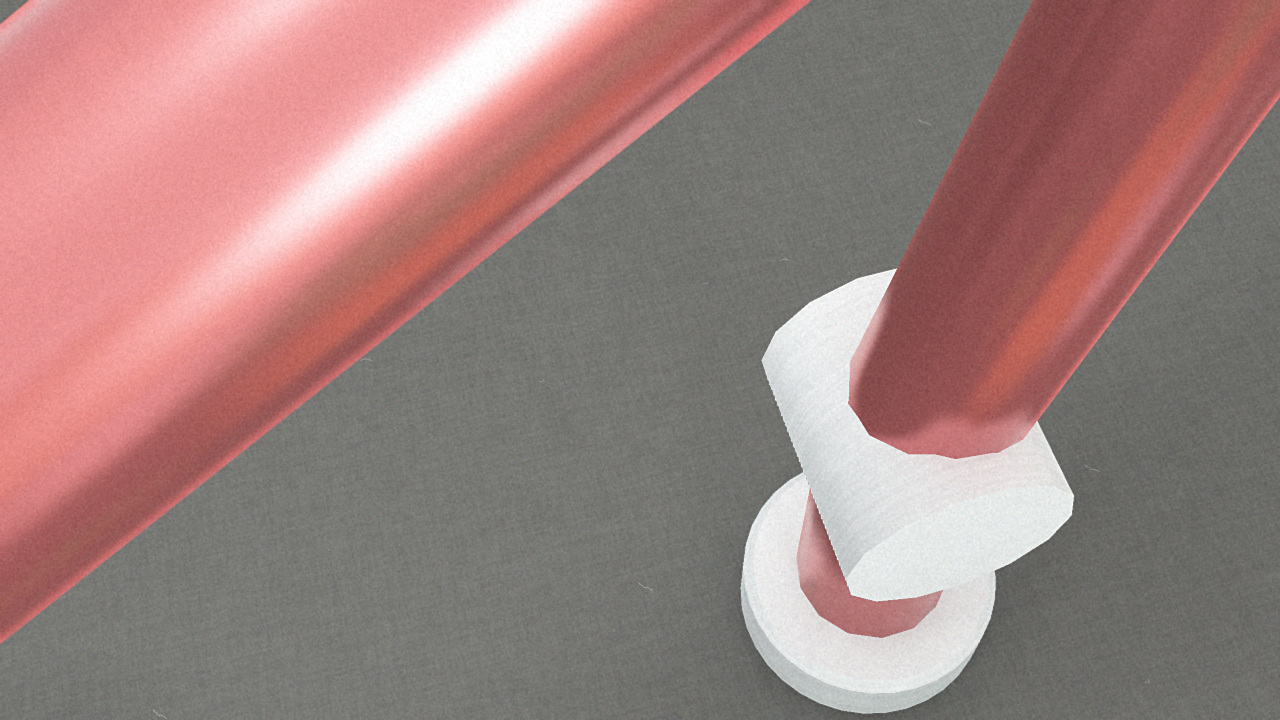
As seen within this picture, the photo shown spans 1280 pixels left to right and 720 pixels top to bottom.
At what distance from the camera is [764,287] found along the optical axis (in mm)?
717

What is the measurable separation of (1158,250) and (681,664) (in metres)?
0.313

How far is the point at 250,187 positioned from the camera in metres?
0.165

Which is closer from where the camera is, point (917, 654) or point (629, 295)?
point (917, 654)

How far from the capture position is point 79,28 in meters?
0.167

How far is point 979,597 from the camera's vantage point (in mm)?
596

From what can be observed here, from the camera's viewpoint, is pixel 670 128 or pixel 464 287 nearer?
pixel 464 287

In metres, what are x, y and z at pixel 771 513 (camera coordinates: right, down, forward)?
(0.056, 0.065, 0.617)

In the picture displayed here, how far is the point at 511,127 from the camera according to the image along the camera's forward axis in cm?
17.1

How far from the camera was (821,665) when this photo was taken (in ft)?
1.910

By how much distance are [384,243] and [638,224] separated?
1.861ft

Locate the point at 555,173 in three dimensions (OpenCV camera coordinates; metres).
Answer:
(-0.011, -0.024, 0.183)

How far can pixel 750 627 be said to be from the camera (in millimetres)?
615

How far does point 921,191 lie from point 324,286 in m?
0.605

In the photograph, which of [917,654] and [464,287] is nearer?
[917,654]

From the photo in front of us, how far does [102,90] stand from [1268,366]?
63.9cm

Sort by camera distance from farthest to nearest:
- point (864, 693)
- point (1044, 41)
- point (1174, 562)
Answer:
1. point (1174, 562)
2. point (864, 693)
3. point (1044, 41)

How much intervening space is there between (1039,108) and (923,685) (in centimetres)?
30.5

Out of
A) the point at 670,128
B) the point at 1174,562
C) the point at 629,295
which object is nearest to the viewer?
the point at 1174,562

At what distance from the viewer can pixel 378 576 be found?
642mm

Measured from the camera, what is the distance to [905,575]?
48.9 centimetres

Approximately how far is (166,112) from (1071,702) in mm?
532

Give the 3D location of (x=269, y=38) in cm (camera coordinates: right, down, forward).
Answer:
(-4.1, -3.6, 16.2)
